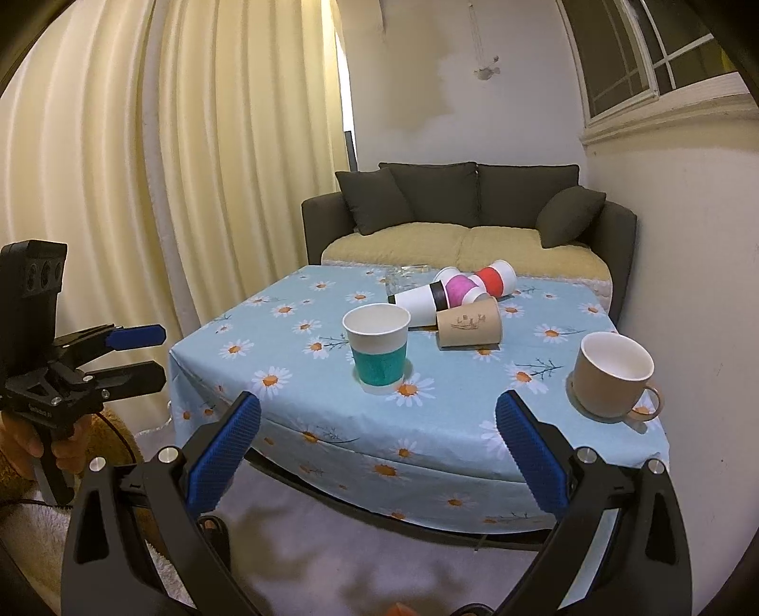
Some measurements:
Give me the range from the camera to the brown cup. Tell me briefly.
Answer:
38.5 centimeters.
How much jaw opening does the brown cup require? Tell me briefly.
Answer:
Close to 6.2 centimeters.
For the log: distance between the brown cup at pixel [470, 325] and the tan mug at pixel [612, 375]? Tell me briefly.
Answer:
About 20.7 centimeters.
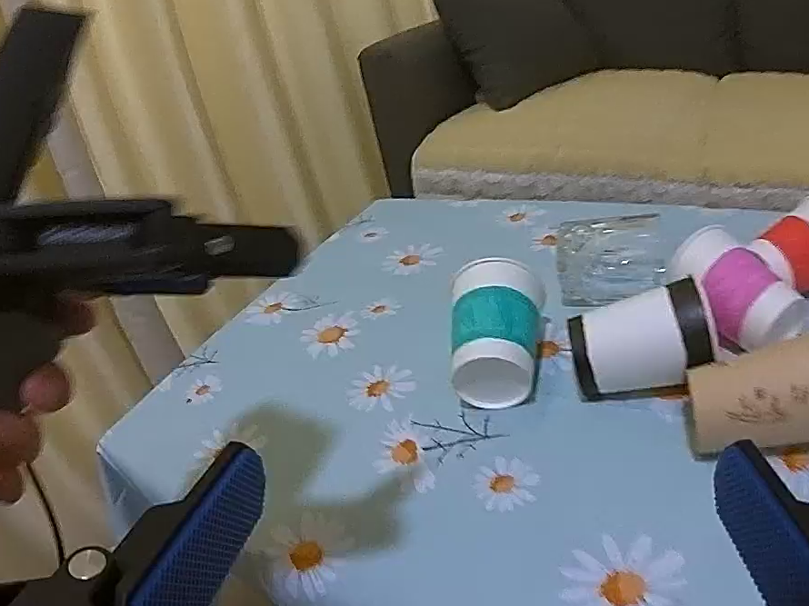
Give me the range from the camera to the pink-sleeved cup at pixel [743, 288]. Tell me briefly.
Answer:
35.9 centimeters.
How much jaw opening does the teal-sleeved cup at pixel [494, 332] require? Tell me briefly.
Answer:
Close to 6.5 centimeters.
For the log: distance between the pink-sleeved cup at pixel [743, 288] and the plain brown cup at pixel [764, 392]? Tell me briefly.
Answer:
About 10.2 centimeters.
